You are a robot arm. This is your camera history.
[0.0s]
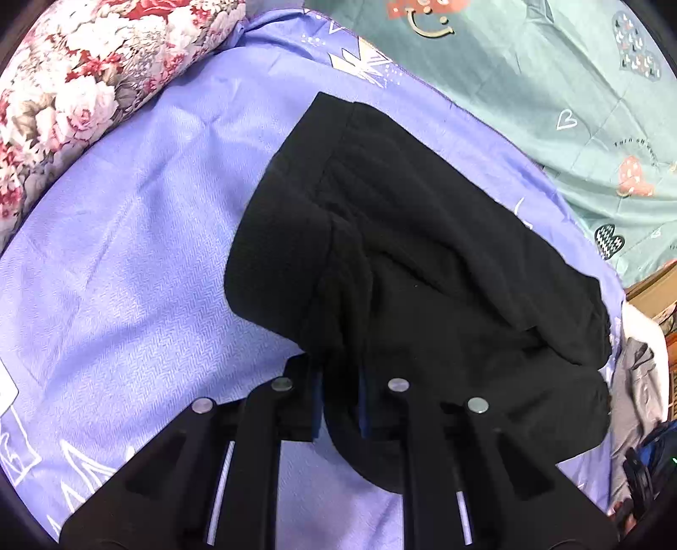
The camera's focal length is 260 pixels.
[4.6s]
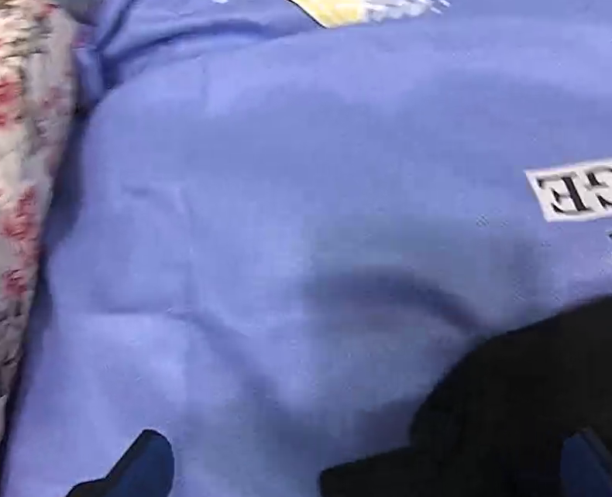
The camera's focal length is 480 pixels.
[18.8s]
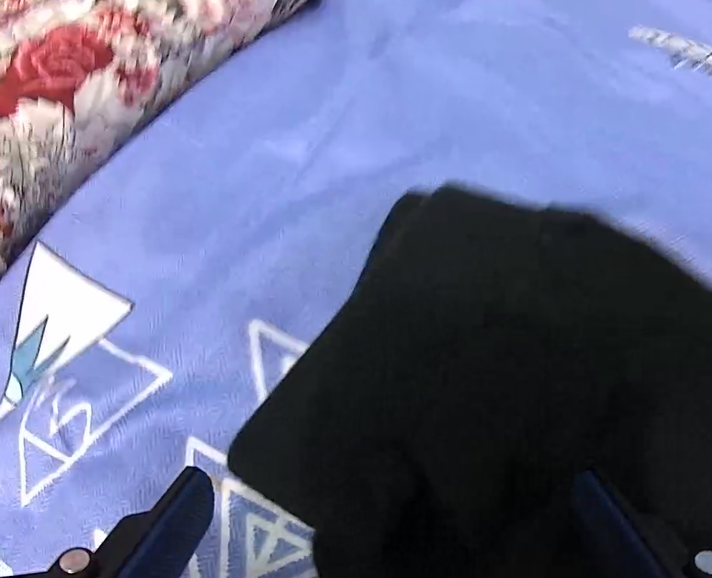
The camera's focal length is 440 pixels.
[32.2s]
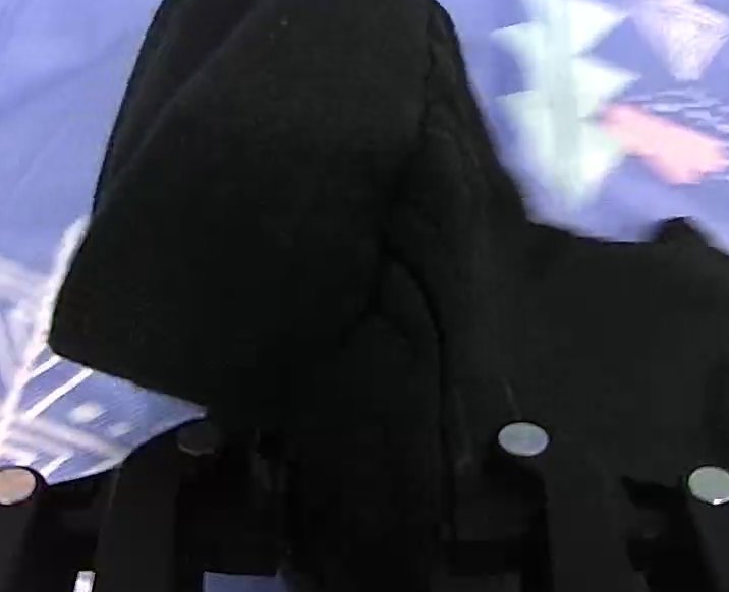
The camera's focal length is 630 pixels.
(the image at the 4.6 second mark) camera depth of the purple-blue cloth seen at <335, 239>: 197 mm.
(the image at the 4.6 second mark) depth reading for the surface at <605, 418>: 126 mm.
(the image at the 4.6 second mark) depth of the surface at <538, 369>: 145 mm.
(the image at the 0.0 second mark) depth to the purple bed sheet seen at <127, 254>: 136 mm.
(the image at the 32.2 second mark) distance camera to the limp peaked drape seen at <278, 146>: 136 mm.
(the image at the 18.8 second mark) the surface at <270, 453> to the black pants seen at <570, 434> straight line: 94 mm.
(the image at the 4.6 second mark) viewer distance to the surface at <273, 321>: 190 mm.
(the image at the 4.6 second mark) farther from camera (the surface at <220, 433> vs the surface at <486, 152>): The surface at <486, 152>.
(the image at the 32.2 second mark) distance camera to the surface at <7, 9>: 251 mm.
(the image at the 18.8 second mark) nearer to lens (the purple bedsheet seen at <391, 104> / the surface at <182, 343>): The surface at <182, 343>.
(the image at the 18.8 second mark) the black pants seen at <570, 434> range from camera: 122 mm.
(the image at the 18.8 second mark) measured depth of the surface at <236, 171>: 229 mm.
